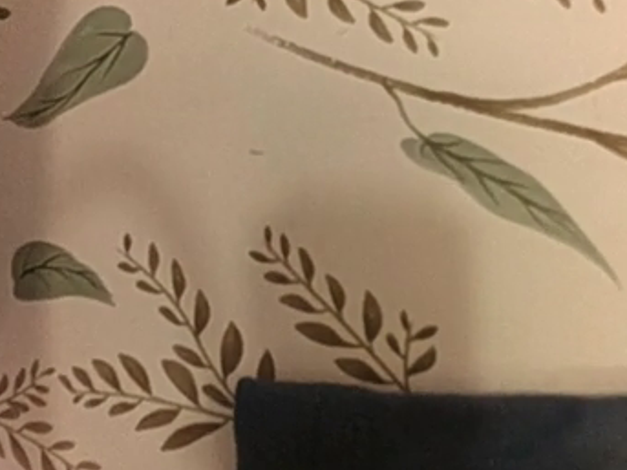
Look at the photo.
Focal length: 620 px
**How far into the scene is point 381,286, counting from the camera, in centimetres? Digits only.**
10.0

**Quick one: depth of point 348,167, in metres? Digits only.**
0.102

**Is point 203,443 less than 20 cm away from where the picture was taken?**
yes

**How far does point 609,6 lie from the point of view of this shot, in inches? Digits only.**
3.8

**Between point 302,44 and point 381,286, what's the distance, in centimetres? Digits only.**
4.4

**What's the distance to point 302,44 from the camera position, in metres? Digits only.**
0.105

